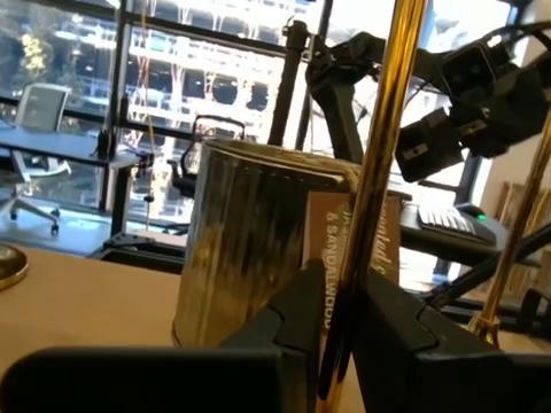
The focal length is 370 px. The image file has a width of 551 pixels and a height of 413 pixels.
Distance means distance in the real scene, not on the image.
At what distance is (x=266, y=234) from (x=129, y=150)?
228.2cm

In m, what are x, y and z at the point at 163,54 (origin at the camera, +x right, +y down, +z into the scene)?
(-0.931, -1.271, 3.163)

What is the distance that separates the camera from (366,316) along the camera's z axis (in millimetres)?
78

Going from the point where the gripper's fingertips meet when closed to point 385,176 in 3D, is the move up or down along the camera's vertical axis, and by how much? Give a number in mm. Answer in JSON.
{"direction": "up", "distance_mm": 26}

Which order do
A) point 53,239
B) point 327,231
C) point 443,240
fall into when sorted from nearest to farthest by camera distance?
1. point 327,231
2. point 443,240
3. point 53,239

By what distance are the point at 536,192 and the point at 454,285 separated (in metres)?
0.461

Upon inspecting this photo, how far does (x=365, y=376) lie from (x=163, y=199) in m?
3.250

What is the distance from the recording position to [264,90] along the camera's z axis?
3.235 meters

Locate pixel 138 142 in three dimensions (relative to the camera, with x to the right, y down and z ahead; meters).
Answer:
(-1.177, -0.549, 3.274)

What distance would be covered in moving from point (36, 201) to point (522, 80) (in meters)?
3.611

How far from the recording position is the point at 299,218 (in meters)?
0.133

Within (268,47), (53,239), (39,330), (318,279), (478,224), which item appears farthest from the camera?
(268,47)

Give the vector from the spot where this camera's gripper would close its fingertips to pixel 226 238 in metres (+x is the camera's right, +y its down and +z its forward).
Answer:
(-0.035, -0.008, 0.033)

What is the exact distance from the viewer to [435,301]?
1.880ft

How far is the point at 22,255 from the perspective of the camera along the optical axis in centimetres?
20.6

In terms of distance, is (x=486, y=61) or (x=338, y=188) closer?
(x=338, y=188)

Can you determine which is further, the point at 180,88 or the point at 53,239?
the point at 180,88

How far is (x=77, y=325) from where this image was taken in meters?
0.165

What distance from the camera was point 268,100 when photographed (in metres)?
3.251

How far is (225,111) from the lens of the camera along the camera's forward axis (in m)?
3.264

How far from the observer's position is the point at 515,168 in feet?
9.652

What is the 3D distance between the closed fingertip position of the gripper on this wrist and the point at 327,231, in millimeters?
26

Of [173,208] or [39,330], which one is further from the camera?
[173,208]

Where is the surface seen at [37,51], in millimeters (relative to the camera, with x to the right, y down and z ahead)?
(-1925, -1260, 3112)

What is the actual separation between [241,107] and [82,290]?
3.200 metres

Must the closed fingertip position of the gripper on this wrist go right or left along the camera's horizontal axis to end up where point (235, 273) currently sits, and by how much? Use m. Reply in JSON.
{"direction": "left", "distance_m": 0.031}

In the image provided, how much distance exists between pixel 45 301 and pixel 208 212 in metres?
0.098
